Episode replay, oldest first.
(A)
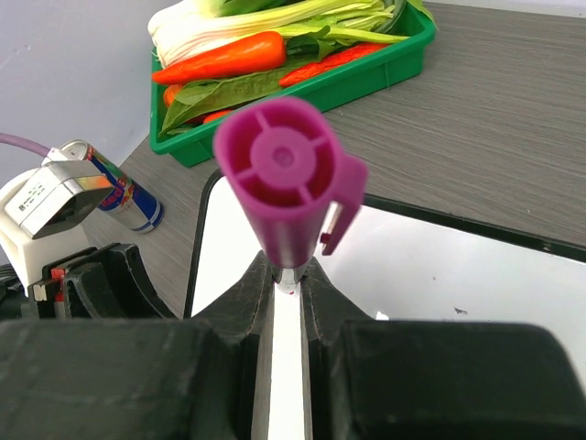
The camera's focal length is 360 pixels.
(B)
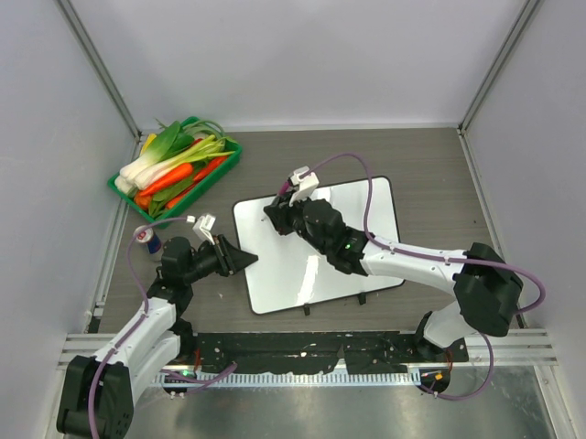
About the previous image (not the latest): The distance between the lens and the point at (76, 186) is 196 mm.
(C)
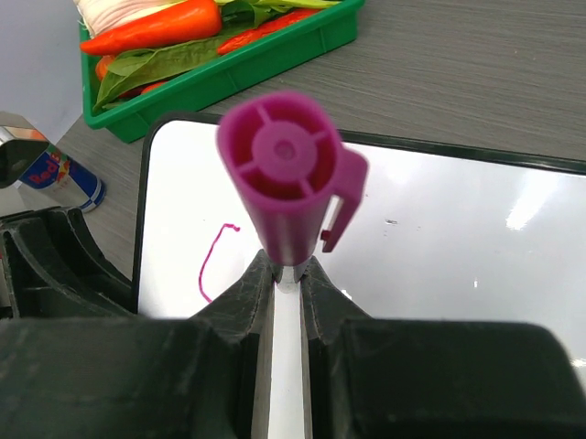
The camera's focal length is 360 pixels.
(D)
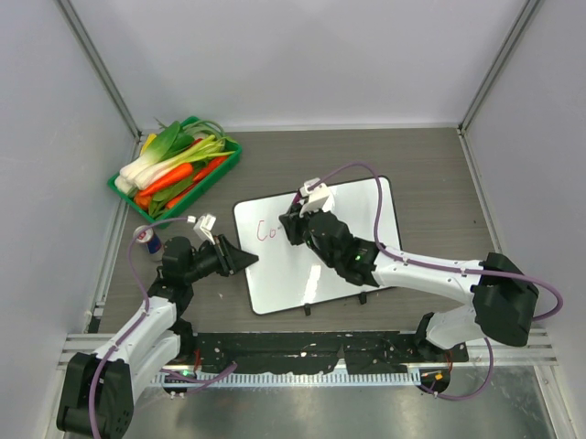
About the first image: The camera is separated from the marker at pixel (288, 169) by 49 mm.
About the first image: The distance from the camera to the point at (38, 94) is 497 mm.
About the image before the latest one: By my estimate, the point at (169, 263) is 228 mm from the camera.
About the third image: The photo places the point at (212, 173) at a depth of 211 mm.
